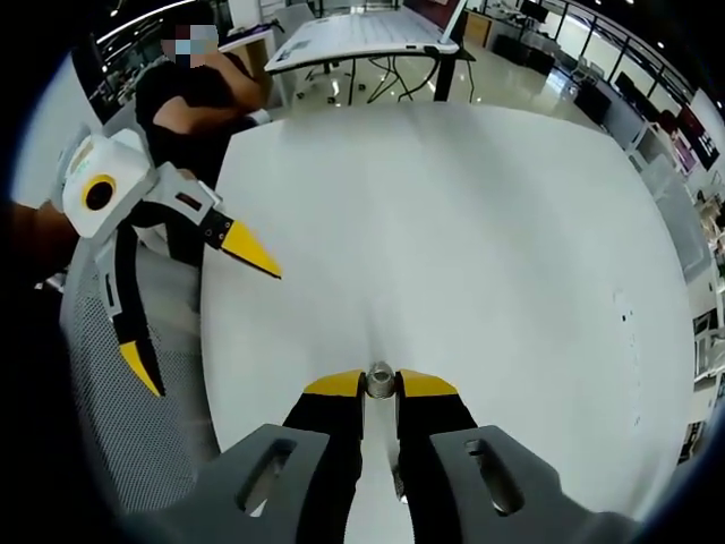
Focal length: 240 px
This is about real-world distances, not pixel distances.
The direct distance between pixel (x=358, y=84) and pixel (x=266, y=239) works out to 90.6 in.
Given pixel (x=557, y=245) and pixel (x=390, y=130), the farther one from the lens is pixel (x=390, y=130).
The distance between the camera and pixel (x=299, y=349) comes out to 8.5 in.
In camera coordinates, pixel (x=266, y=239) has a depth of 10.4 in.
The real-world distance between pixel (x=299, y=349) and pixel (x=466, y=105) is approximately 20.4 in.
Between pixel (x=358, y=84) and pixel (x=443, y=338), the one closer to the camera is pixel (x=443, y=338).
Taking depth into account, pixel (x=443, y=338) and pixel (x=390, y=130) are 12.3 in apart.
